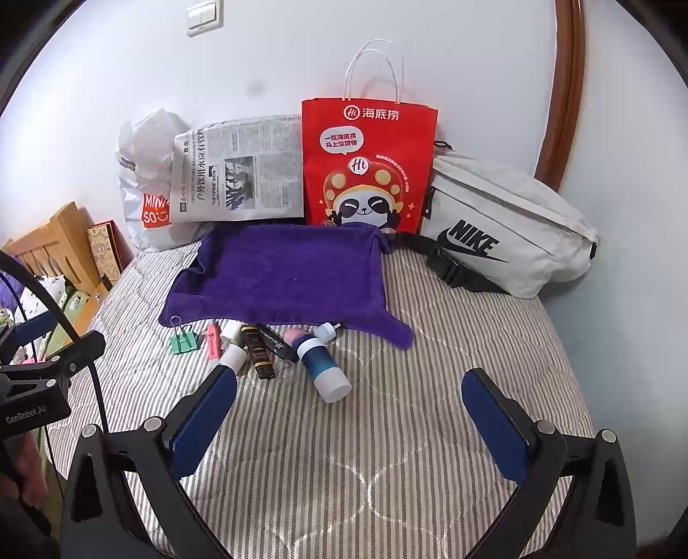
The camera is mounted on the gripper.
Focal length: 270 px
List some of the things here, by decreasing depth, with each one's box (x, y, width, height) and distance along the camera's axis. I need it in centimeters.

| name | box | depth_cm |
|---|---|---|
| purple towel | [159, 224, 254, 125] | 43.9 |
| newspaper | [170, 115, 134, 107] | 42.7 |
| red paper bag | [302, 98, 136, 135] | 42.1 |
| white Nike bag | [420, 155, 177, 143] | 37.6 |
| pink highlighter | [206, 320, 15, 47] | 34.0 |
| black marker | [255, 323, 44, 40] | 33.6 |
| green binder clip | [169, 315, 31, 40] | 32.3 |
| black marker | [241, 325, 34, 55] | 31.6 |
| white plastic bag | [117, 109, 95, 142] | 31.1 |

